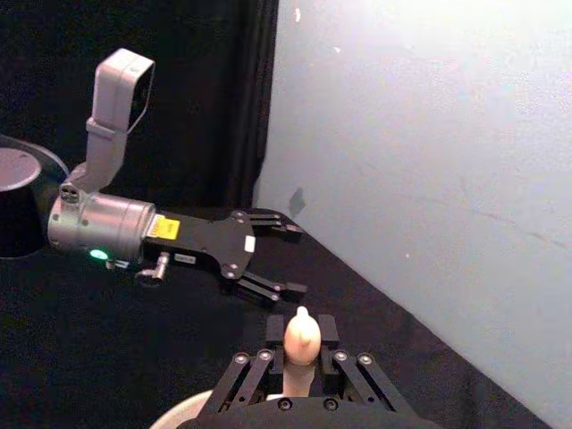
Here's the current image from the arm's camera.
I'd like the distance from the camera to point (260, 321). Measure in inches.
17.6in

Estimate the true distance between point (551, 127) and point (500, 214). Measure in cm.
10.4cm

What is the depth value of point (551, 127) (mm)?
356mm

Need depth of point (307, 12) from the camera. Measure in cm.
76.0cm

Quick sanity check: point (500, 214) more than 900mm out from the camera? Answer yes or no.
no

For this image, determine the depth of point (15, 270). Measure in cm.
46.4cm

